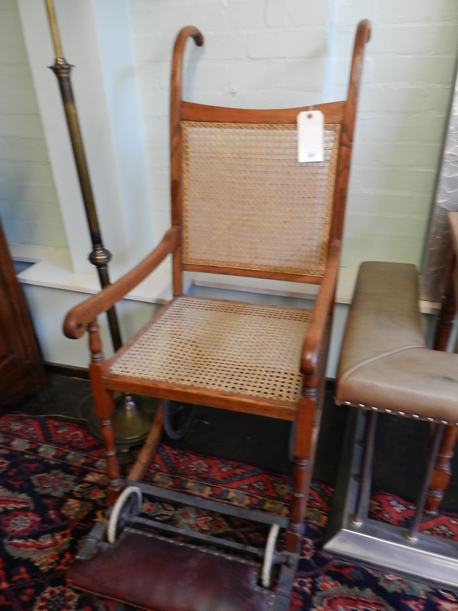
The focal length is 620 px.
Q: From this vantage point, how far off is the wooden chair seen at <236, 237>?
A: about 154 centimetres
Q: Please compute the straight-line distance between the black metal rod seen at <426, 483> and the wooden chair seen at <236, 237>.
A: about 72 centimetres
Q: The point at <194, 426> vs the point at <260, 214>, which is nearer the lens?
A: the point at <260, 214>
